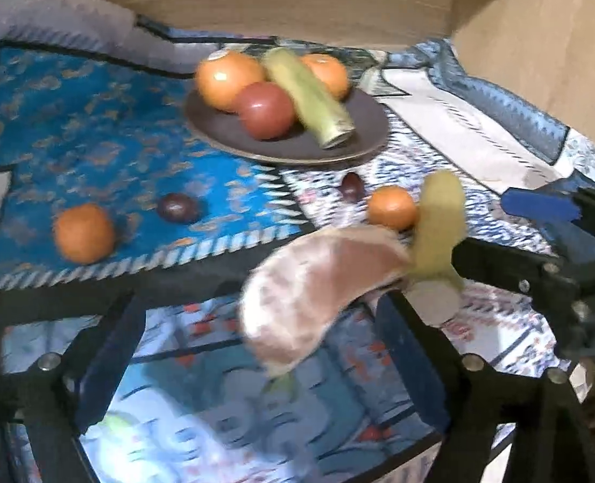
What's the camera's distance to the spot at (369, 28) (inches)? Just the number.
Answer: 16.1
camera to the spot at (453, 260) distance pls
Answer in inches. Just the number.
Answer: 5.8
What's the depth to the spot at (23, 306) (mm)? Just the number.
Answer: 134
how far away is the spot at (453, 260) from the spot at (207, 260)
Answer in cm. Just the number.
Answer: 13.4
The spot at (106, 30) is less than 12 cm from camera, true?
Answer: No.
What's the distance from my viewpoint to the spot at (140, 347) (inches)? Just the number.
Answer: 5.5
